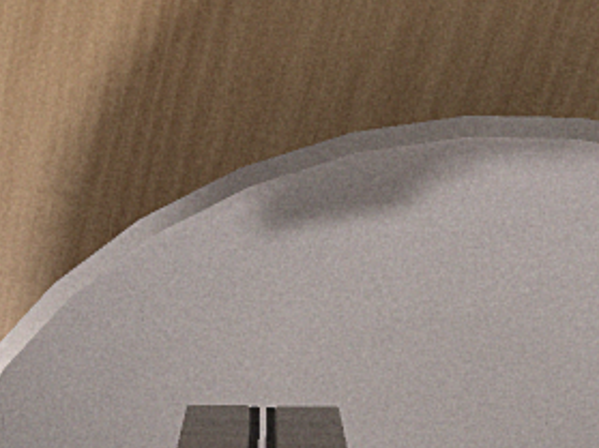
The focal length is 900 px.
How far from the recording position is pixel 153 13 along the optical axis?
149mm

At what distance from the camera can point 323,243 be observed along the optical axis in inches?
6.27

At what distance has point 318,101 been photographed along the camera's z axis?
158mm

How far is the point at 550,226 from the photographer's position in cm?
15.9

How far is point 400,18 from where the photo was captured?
0.153m

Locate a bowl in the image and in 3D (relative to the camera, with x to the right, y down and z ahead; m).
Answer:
(494, 395), at (0.039, 0.034, 0.183)

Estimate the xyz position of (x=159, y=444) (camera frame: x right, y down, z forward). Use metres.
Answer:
(-0.027, 0.043, 0.179)

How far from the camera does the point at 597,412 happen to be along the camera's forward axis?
186mm

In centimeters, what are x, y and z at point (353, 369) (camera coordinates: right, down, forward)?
(1.0, 2.8, 17.8)

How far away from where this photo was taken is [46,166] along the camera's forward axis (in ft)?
0.521

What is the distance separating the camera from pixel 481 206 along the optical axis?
0.509ft
